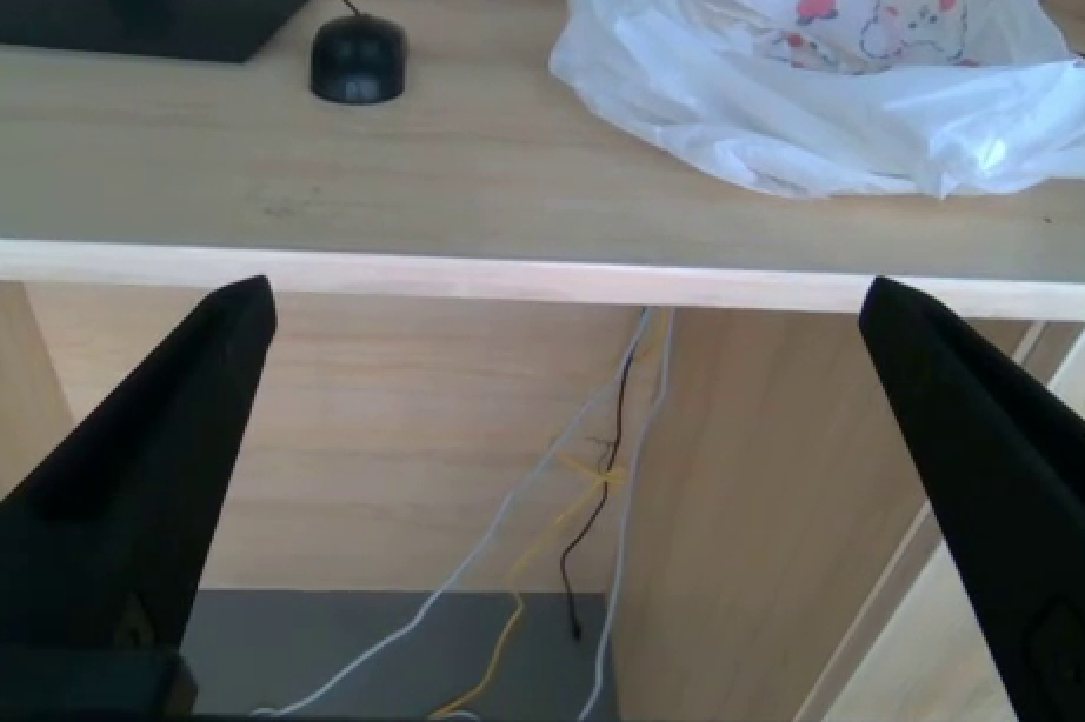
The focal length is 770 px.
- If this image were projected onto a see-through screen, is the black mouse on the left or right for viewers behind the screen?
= right
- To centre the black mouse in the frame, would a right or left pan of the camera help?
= left
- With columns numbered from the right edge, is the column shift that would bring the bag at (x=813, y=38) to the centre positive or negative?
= positive
